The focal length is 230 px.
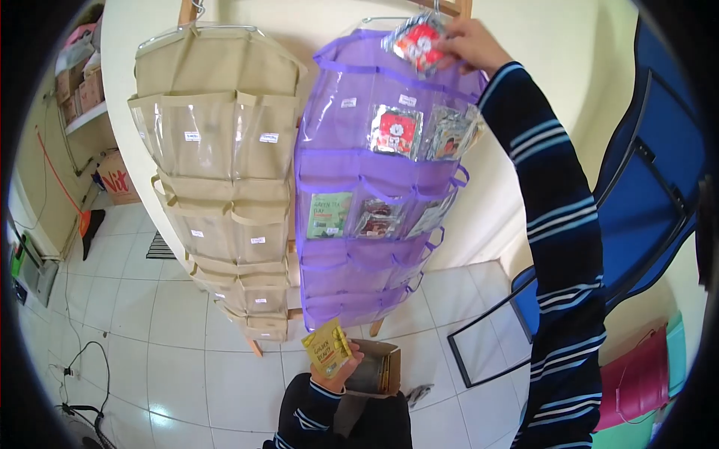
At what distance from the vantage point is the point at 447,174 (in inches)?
15.94

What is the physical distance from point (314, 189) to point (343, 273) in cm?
22.1

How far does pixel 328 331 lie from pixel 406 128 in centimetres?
31.8

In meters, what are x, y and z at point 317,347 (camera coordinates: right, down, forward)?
(-0.060, 0.158, 0.284)

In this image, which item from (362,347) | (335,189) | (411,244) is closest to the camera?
(335,189)

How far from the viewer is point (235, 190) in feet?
0.928

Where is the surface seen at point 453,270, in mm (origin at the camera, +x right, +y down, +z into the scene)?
(463, 193, 1089)

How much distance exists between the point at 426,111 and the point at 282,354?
0.805 meters

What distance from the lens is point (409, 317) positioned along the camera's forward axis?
87.0 cm

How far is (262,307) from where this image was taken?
0.449 metres

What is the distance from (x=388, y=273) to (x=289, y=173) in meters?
0.309

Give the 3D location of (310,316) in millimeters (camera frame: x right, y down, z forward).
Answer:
(-127, 213, 549)

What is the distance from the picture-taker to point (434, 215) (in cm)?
43.8

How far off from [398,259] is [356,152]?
26.0 cm

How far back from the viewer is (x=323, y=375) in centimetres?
27.8

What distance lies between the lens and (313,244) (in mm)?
434

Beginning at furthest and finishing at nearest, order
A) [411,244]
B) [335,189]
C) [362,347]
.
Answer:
[362,347]
[411,244]
[335,189]

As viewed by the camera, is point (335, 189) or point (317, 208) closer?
point (335, 189)

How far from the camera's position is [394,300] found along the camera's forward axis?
0.620 meters

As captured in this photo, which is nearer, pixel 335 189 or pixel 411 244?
pixel 335 189

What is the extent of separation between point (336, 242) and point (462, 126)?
31.0cm

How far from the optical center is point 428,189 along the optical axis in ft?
1.293
